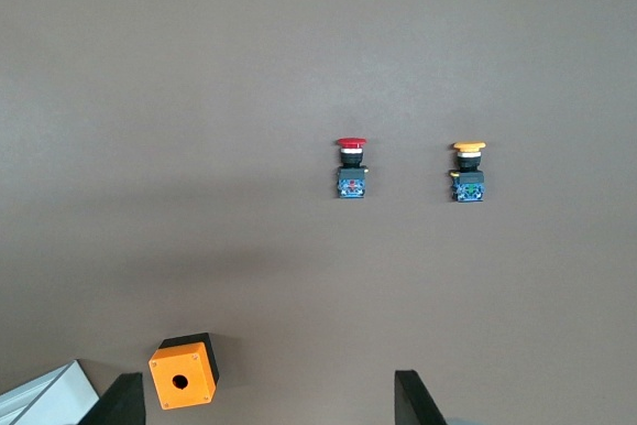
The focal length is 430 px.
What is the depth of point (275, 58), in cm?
55.2
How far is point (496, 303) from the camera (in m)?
0.616
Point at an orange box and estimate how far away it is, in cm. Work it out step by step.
Position in the image: (183, 364)
Opposite edges: (177, 337), (190, 405)
Size in pixels = √((190 - 177)² + (405 - 337)²) = 69 px
Actual size ≈ 9.8 cm
Depth = focal length × actual size / size in pixels = 430 × 9.8 / 69 = 61.1 cm
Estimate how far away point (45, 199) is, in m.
0.600
